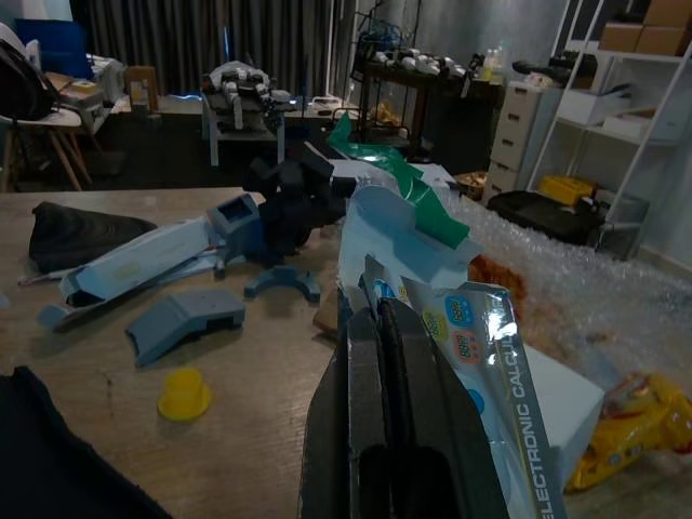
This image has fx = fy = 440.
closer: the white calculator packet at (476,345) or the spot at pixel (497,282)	white calculator packet at (476,345)
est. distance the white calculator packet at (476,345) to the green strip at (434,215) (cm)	4.6
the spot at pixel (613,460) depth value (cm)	21.7
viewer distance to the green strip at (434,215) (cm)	15.3
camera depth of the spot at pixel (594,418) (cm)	20.1
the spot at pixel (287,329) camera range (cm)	34.3
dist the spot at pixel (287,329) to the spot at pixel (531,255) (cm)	18.7
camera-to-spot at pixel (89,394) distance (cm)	26.8
